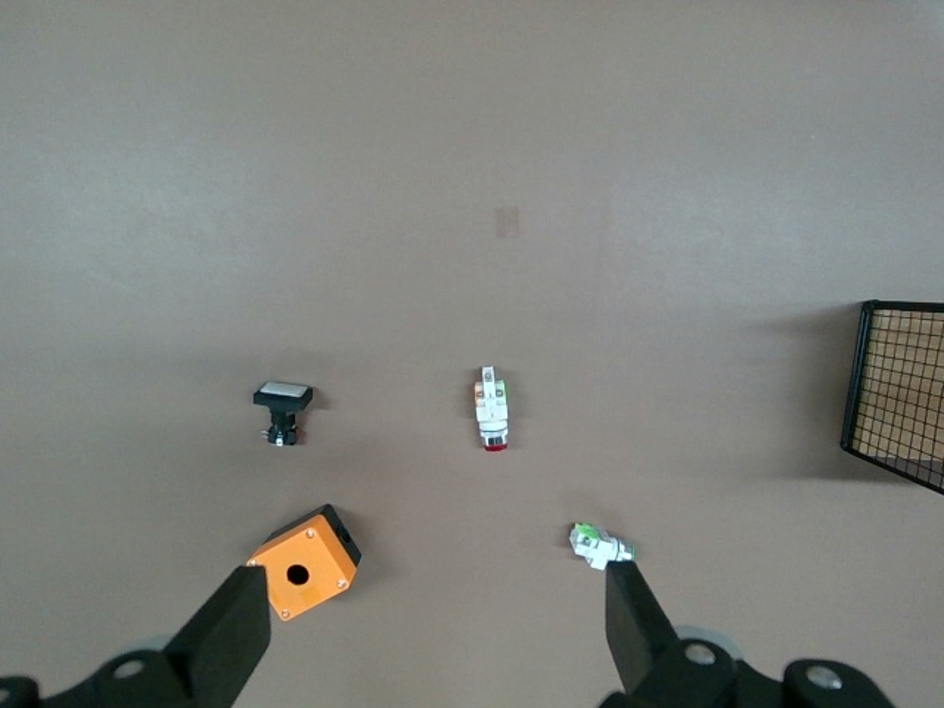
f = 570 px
Test item: indicate whether the orange box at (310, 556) is located left or right of the gripper. -> The lateral correction needed for the orange box is to the left.
How far must the jaws travel forward to reach the level of the orange box? -> The along-axis distance from the fingertips to the orange box works out to 366 mm.
